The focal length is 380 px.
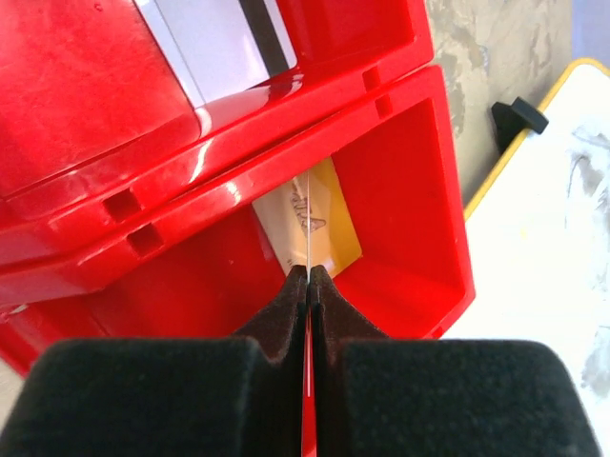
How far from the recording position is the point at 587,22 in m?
0.344

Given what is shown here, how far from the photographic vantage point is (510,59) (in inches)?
11.76

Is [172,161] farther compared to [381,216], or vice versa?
[381,216]

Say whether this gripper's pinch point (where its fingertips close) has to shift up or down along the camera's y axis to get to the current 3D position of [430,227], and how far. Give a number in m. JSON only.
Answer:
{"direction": "up", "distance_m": 0.019}

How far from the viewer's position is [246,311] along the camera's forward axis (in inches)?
7.92

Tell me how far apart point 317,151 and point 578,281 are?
0.250 m

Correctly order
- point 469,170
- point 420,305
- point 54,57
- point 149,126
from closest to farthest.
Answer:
1. point 54,57
2. point 149,126
3. point 420,305
4. point 469,170

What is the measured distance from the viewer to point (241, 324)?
201 millimetres

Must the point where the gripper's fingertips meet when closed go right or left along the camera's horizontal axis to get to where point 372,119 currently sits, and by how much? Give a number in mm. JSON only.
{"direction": "right", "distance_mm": 22}

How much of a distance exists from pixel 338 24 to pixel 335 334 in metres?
0.133

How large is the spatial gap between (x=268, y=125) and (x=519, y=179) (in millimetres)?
237

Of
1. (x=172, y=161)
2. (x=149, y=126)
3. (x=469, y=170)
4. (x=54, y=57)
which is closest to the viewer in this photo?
(x=172, y=161)

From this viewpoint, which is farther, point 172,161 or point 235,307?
point 235,307

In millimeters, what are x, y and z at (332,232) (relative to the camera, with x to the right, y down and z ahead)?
(12, 0, 222)

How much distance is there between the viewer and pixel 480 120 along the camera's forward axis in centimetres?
29.1

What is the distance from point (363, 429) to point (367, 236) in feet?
0.644

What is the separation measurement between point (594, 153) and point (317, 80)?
0.272m

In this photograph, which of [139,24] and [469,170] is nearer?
[139,24]

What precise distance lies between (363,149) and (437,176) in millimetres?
41

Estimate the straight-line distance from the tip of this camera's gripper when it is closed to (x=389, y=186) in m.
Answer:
0.066

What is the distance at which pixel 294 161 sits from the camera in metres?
0.112

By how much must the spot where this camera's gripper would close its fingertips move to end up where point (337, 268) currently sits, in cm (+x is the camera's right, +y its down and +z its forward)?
(1.7, 0.6, 8.1)

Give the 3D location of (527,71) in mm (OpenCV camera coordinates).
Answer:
(185, -138, 316)

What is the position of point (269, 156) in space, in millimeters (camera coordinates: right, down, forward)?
(-12, -22, 108)

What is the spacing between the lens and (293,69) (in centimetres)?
18.3

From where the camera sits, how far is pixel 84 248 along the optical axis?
86 millimetres

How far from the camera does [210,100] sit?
166mm
